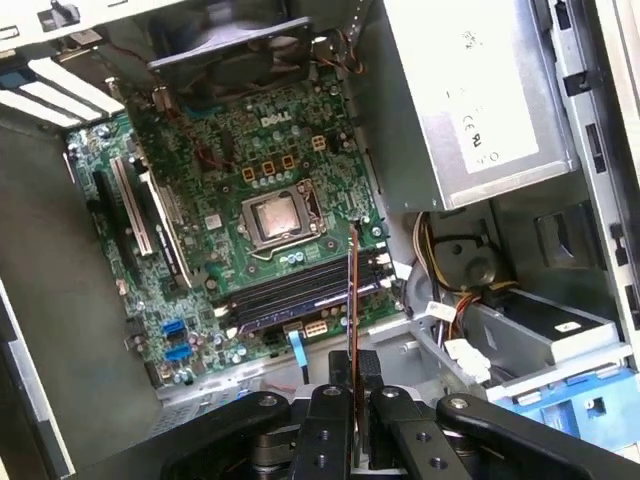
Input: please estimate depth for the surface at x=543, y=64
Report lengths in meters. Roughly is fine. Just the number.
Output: 0.22
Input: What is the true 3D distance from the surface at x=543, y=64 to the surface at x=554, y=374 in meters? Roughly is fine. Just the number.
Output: 0.17
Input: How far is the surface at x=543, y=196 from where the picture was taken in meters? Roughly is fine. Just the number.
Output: 0.28
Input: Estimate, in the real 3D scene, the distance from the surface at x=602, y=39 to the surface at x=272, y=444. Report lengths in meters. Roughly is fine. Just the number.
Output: 0.25
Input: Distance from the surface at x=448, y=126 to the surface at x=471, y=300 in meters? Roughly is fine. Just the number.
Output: 0.17
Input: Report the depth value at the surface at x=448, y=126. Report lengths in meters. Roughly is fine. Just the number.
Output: 0.22
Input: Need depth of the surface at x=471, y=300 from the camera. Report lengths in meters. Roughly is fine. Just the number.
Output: 0.33
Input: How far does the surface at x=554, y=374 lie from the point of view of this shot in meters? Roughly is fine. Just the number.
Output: 0.22
